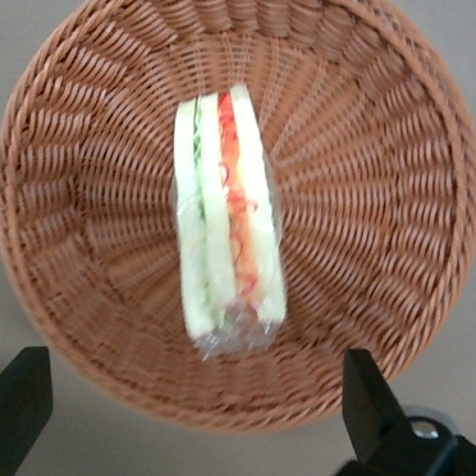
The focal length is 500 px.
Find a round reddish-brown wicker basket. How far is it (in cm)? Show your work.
Location: (81, 114)
Edge pixels: (27, 311), (445, 70)
Size in the image = sqrt((445 - 27)^2 + (311 - 70)^2) = 482 px
Actual size: about 29.0 cm
Distance = focal length * actual size / size in the image = 500 * 29.0 / 482 = 30.1 cm
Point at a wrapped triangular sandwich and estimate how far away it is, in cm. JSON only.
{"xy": [228, 225], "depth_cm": 25.0}
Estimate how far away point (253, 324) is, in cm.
23.6
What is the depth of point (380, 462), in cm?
9.2
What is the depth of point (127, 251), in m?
0.349
